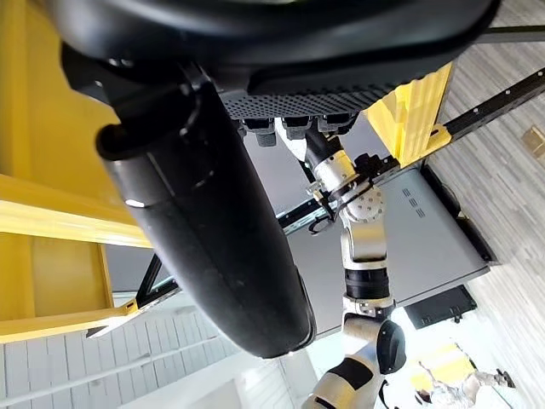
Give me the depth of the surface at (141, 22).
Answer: Estimated at 1.6 in.
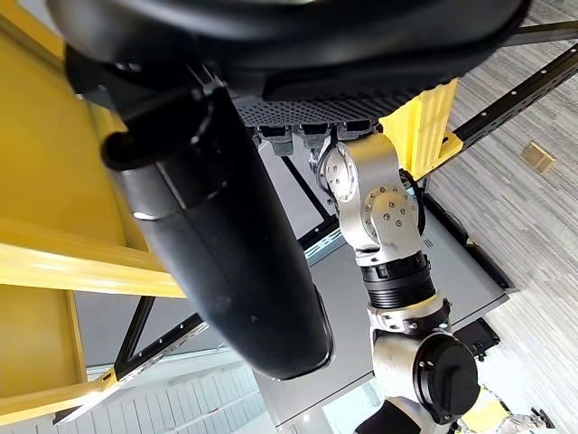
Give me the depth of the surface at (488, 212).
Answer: Estimated at 54.3 in.
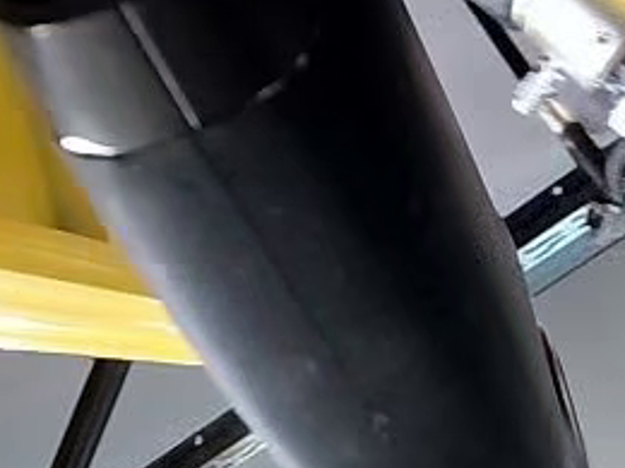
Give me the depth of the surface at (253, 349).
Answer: Estimated at 2.7 in.
